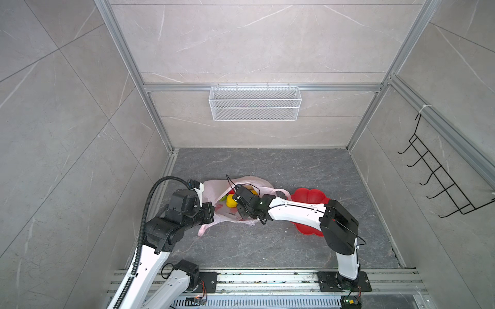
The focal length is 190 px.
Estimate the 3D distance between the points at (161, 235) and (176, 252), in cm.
46.2
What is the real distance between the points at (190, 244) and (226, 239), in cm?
16.2
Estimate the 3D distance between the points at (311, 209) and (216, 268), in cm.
52.3
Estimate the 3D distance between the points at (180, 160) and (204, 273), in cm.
67.1
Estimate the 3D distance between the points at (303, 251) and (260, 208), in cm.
37.5
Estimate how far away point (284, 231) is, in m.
0.887
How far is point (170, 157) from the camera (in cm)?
125.3
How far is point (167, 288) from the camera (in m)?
0.565
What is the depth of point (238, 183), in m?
0.793
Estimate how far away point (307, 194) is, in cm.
98.4
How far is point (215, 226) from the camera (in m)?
0.906
